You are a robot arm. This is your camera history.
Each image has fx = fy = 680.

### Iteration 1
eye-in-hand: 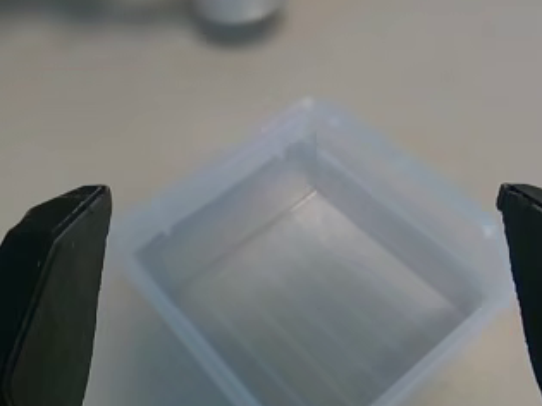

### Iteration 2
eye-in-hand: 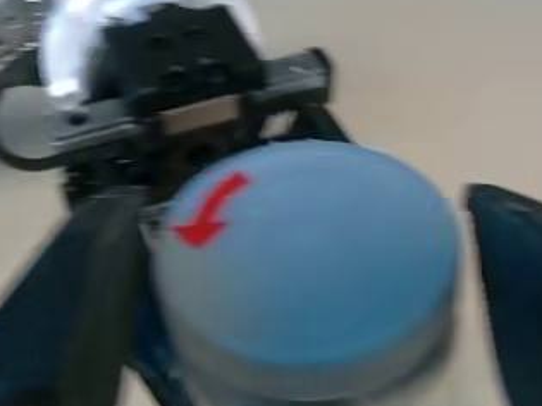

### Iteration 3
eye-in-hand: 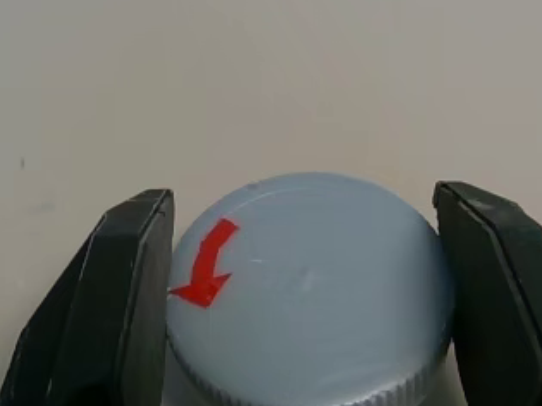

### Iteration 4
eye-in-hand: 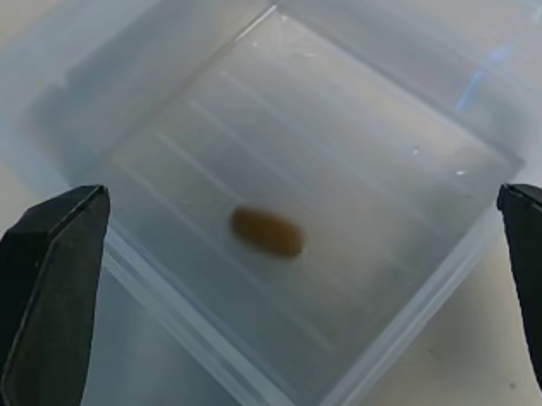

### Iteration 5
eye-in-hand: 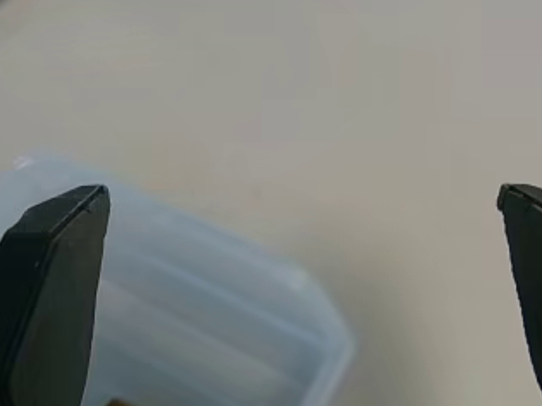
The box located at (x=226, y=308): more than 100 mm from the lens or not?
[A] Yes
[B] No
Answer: A
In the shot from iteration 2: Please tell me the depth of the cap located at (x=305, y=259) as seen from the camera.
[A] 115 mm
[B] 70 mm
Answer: A
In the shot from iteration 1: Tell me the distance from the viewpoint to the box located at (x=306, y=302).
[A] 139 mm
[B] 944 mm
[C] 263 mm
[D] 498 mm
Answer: C
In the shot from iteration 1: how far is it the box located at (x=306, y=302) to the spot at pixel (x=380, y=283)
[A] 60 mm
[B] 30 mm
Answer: B
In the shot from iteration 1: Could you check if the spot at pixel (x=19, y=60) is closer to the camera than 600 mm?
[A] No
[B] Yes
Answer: B
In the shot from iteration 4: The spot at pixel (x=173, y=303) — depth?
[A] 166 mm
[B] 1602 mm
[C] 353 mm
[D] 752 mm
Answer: A
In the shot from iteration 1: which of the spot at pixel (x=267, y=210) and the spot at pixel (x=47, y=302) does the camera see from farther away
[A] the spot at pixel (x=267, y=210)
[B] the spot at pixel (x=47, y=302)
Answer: A
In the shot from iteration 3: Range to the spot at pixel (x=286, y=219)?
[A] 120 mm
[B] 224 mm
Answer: A
